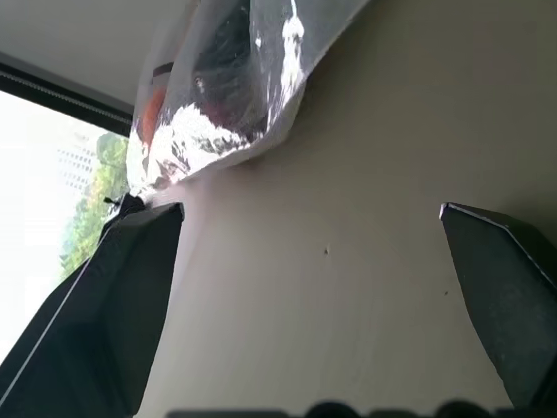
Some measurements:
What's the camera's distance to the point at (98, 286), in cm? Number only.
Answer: 6.4
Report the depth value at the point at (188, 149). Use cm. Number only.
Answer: 23.7
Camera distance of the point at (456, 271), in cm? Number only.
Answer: 9.5
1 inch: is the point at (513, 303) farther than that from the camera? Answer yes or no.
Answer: yes
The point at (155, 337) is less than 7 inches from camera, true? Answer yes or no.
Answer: yes
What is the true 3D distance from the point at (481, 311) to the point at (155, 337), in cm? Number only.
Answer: 7.1
